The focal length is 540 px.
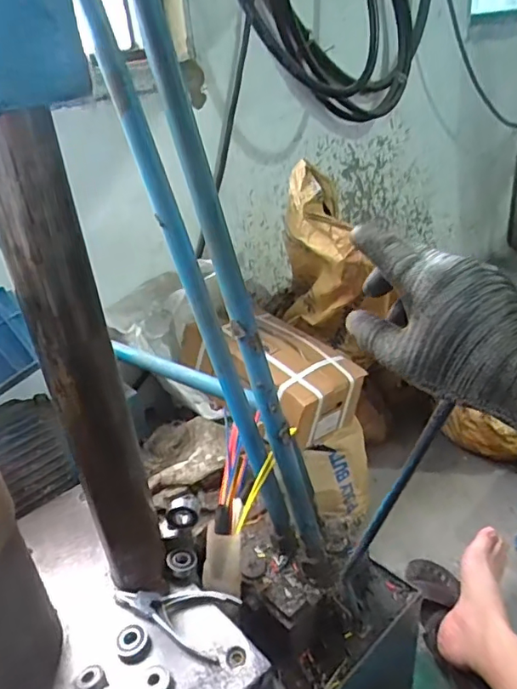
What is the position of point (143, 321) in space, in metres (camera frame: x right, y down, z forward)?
(-0.267, -0.052, 1.250)

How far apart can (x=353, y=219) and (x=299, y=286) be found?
1.618ft

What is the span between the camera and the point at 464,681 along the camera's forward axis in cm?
90.2

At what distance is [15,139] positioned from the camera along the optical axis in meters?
0.373

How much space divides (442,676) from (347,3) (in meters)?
1.443

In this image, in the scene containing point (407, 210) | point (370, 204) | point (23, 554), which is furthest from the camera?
point (407, 210)

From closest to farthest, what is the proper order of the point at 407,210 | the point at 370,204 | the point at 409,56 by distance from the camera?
1. the point at 409,56
2. the point at 370,204
3. the point at 407,210

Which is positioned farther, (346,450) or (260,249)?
(260,249)

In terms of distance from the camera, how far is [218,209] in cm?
51.3

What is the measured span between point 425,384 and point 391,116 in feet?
5.216

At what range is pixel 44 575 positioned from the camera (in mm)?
650

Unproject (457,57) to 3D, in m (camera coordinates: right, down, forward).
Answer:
(0.648, -0.937, 1.761)

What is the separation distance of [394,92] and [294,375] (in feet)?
3.265

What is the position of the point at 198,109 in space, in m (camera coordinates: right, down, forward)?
(-0.135, -0.531, 1.219)

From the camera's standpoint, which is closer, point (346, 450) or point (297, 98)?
point (346, 450)

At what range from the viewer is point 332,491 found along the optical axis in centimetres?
118.5

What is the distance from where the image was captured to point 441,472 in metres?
1.395

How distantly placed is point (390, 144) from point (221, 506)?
1.467 m

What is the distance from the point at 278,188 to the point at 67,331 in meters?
1.108

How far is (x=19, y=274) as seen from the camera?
1.382ft

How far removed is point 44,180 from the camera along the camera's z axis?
1.293 ft

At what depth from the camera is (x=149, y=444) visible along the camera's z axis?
3.474 ft

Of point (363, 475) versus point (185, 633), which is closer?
point (185, 633)
